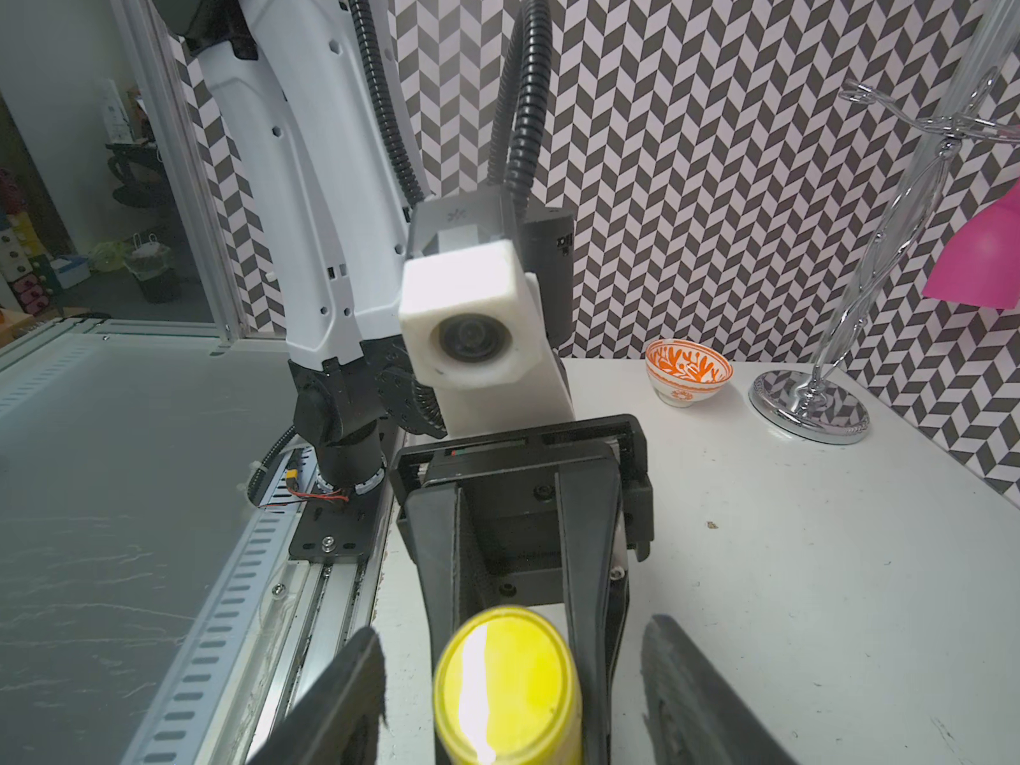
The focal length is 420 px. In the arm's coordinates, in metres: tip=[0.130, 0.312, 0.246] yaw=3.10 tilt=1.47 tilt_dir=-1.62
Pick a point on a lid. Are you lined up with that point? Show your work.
Lid: pixel (505, 675)
Where the gripper would land if lowered straight down: (492, 646)
Gap right in the image ≈ 0.003 m
Gap up in the image ≈ -0.005 m
Image right, in the arm's axes = (cos(yaw), sin(yaw)) = (cos(3.10), sin(3.10)) = (-0.999, 0.042)
Image up, in the arm's axes = (-sin(yaw), cos(yaw)) = (-0.042, -0.999)
Move = gap right × image right + gap up × image up = 0.003 × (-0.999, 0.042) + (-0.005) × (-0.042, -0.999) = (-0.003, 0.005) m
Goal = tip + move = (0.130, 0.312) + (-0.003, 0.005) = (0.127, 0.317) m
Distance to move = √((-0.003)² + 0.005²) = 0.006 m
Lined up (within 0.02 m)? 0.006 < 0.02, so yes
